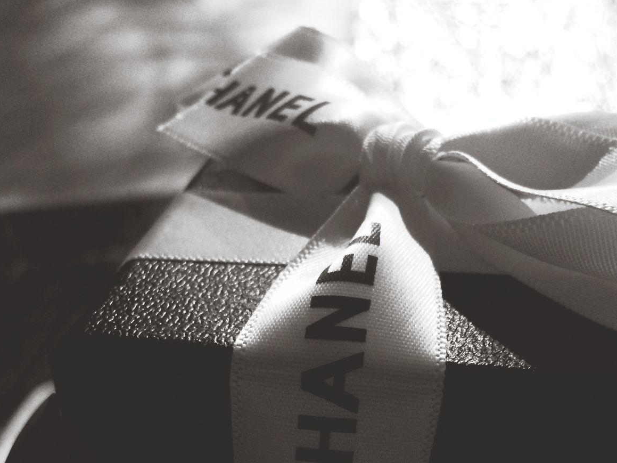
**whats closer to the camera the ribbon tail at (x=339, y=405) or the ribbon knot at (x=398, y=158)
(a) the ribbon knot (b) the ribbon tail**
(b) the ribbon tail

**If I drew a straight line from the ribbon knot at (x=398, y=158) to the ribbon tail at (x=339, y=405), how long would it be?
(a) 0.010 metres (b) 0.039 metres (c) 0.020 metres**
(b) 0.039 metres

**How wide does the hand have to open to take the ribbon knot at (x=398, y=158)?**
0.011 metres

